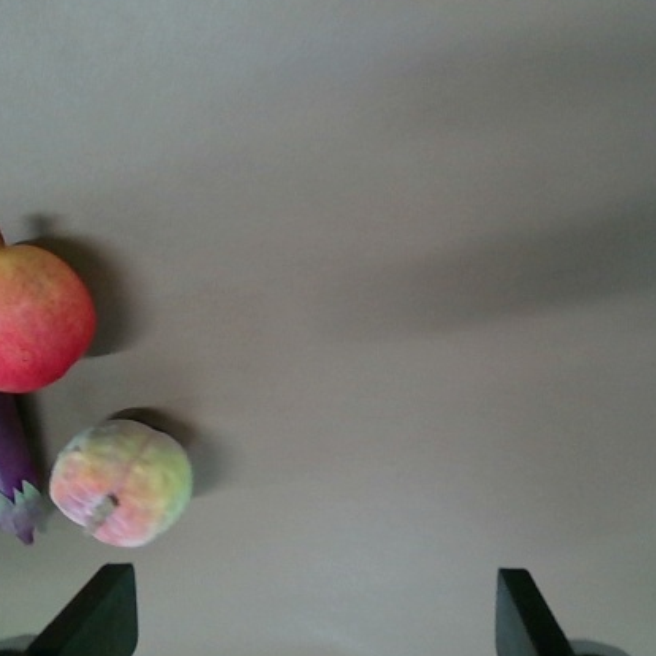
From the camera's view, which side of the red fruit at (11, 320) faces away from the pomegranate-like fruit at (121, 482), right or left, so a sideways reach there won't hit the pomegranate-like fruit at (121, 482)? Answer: left
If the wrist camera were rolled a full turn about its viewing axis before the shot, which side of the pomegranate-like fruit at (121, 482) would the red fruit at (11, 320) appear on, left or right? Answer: left
